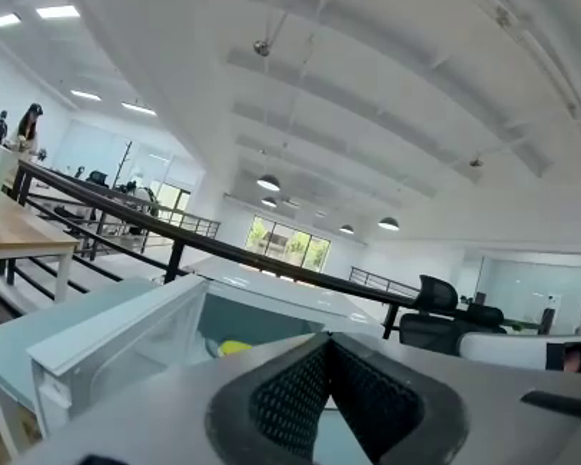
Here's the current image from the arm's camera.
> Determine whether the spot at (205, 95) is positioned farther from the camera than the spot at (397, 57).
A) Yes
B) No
A)
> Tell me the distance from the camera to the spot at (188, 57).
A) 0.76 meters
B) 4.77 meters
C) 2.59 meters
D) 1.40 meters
C)
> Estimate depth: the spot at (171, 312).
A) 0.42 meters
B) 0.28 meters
B)
